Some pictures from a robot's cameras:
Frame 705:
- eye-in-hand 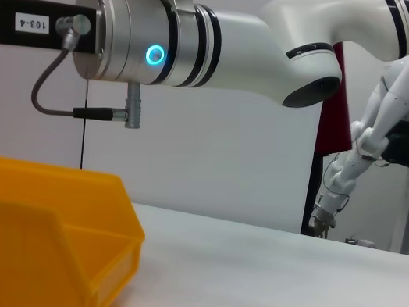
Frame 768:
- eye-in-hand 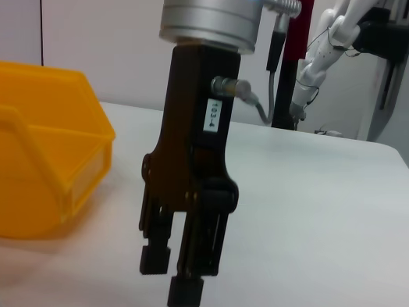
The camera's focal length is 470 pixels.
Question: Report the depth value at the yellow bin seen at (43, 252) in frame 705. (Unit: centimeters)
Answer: 37

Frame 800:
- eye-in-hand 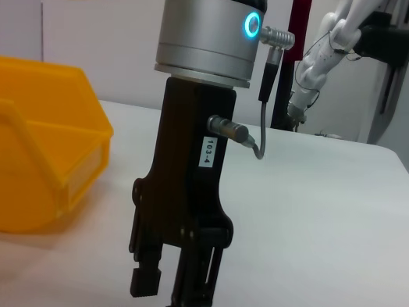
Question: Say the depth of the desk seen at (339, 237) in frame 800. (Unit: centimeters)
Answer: 47

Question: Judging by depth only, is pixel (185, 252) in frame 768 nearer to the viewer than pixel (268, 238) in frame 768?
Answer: yep

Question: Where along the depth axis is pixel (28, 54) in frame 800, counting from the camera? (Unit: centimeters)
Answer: 81

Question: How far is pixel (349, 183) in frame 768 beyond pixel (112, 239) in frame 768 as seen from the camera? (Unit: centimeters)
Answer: 17

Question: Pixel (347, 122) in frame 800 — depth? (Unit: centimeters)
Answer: 246

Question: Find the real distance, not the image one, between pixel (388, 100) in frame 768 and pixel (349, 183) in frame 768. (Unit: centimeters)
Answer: 150

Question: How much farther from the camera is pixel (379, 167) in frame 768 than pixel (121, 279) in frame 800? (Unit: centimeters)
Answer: 29

